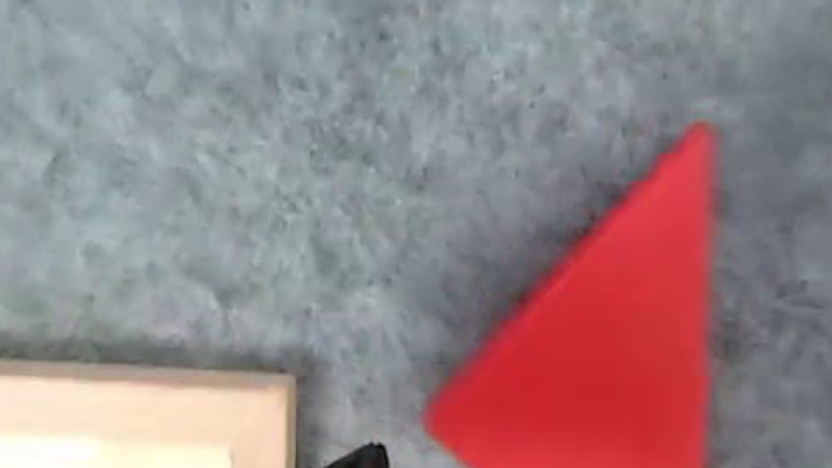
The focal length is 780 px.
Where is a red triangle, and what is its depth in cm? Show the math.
Position in the image: (577, 413)
Edges: (452, 381), (708, 387)
Size in the image = √((708 − 452)² + (387 − 381)²) = 256 px
Real size ≈ 4.5 cm
Depth = focal length × real size ÷ size in the image = 780 × 4.5 ÷ 256 = 13.7 cm
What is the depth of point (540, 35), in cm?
12.9
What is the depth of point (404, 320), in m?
0.139
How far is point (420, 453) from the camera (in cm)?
14.5
